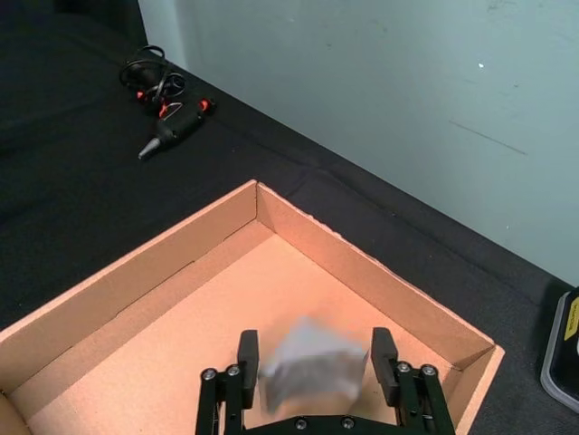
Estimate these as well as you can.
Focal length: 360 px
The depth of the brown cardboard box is 21.9 centimeters.
